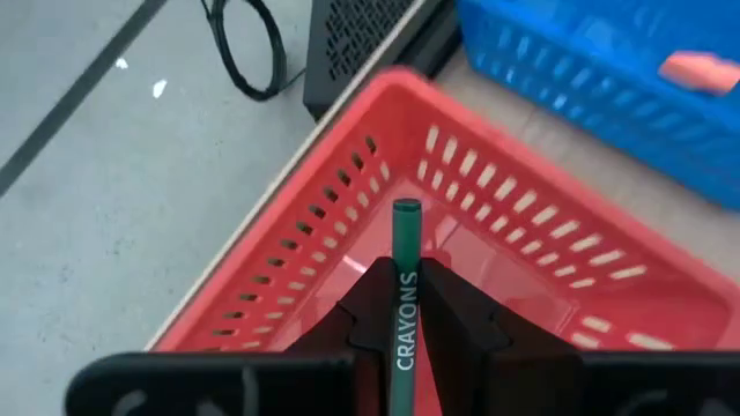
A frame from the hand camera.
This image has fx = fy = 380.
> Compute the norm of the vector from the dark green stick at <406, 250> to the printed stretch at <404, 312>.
~1.8 cm
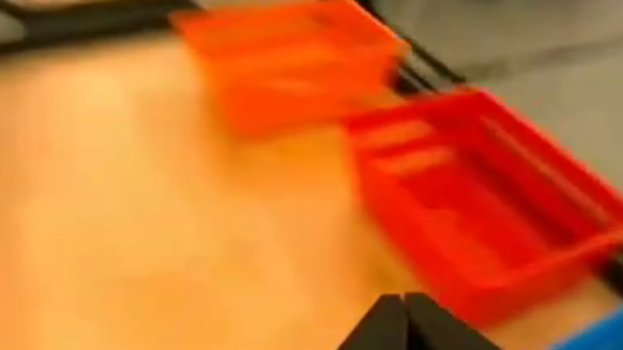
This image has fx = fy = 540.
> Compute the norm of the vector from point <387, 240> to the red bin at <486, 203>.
~7.8 cm
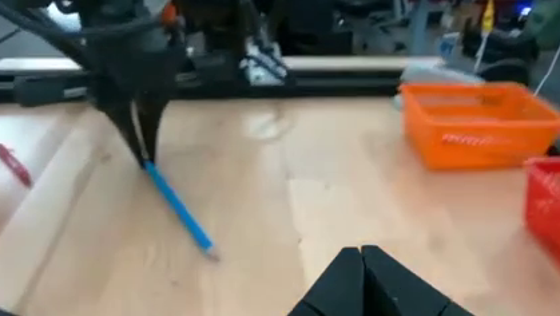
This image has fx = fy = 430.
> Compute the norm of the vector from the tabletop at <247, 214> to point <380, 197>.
~12.4 cm
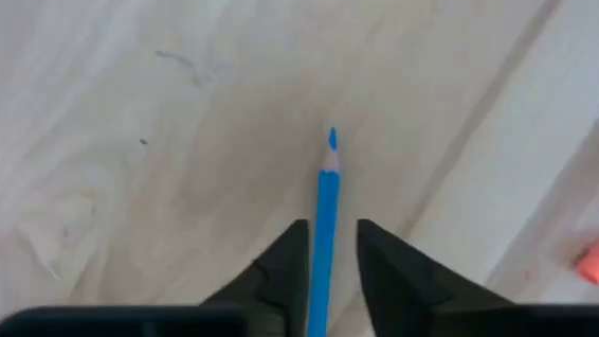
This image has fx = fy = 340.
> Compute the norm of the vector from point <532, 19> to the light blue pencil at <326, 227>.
~10.4 cm
